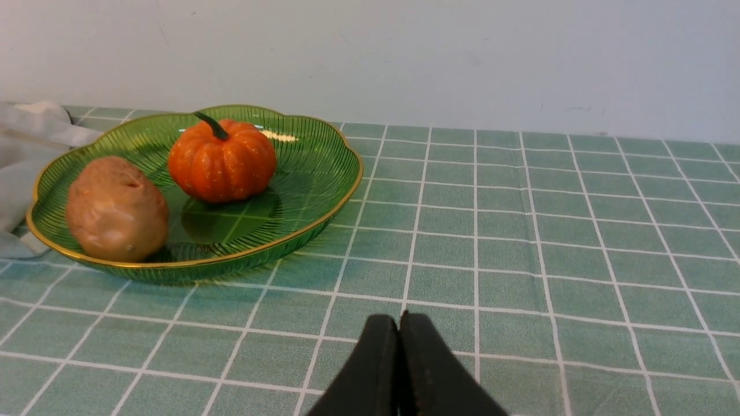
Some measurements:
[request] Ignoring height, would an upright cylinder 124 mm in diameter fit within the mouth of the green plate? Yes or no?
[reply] yes
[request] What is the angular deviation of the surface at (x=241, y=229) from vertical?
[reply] approx. 89 deg
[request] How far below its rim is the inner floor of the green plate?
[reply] approx. 37 mm
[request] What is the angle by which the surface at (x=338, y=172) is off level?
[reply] approx. 49 deg
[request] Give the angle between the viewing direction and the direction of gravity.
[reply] approx. 56 deg
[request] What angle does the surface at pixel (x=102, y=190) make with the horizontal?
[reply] approx. 21 deg
